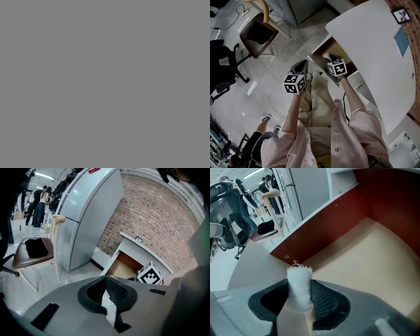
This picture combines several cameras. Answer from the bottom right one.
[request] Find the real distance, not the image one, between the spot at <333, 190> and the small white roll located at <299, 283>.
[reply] Roughly 187 mm in a straight line.
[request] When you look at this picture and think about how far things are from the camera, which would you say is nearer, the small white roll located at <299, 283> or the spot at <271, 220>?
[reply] The small white roll located at <299, 283> is nearer the lens.
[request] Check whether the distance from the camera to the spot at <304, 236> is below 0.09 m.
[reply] No.
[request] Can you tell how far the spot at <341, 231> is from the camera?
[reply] The depth is 178 mm.
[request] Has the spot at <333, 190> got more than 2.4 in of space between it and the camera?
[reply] Yes.
